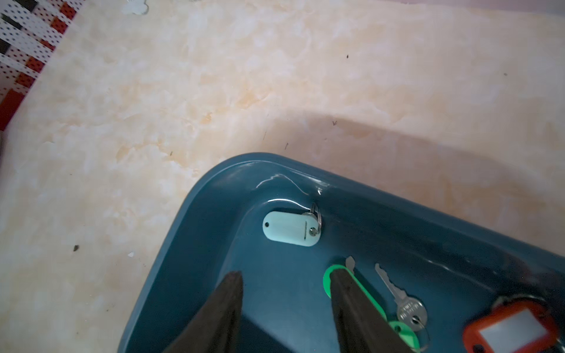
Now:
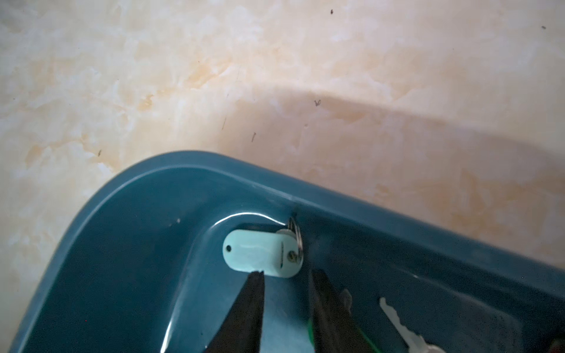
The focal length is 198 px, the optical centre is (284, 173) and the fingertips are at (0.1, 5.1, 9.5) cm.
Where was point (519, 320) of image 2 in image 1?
[474, 282]
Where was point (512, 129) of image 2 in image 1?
[479, 147]
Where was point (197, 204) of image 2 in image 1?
[251, 190]
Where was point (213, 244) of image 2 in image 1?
[255, 221]
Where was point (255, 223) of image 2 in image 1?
[285, 207]
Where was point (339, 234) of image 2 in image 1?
[349, 216]
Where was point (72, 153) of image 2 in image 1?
[150, 153]
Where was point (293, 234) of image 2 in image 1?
[314, 216]
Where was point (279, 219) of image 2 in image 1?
[304, 204]
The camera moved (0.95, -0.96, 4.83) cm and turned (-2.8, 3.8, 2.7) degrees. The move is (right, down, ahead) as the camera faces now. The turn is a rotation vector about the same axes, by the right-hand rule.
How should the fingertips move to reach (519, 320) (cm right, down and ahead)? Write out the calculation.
In image 1: (474, 282)
Lens distortion: small
Without the rotation = (474, 282) rotated by (2.8, -3.8, -2.7) degrees = (451, 256)
Parallax in x = 451 − 519 = -68 px
Pixels from centre = 451 − 284 = 167 px
Depth = (focal length × move right − pixels from centre × move ahead) ÷ parallax = (198 × 0.95 − 167 × 4.83) ÷ (-68) = (188.1 − 806.61) ÷ (-68) = -618.51 ÷ (-68) = 9.1 cm
Right of the camera ≈ 10.8 cm
Down from the camera ≈ 6.3 cm
From the fingertips = (right, down, depth) − fingertips = (10.8, 6.3, 9.1) − (0.1, 5.1, 9.5) = (10.7, 1.2, -0.4) cm
Between the fingers? no
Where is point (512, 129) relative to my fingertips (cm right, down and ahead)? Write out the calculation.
In image 1: (479, 147)
Lens distortion: small
Without the rotation = (479, 147) rotated by (2.8, -3.8, -2.7) degrees = (455, 131)
Parallax in x = 455 − 512 = -57 px
Pixels from centre = 455 − 284 = 171 px
Depth = (focal length × move right − pixels from centre × move ahead) ÷ parallax = (198 × 0.95 − 171 × 4.83) ÷ (-57) = (188.1 − 825.93) ÷ (-57) = -637.83 ÷ (-57) = 11.2 cm
Right of the camera ≈ 13.0 cm
Down from the camera ≈ -2.3 cm
From the fingertips = (right, down, depth) − fingertips = (13.0, -2.3, 11.2) − (0.1, 5.1, 9.5) = (12.9, -7.4, 1.7) cm
Between the fingers? no
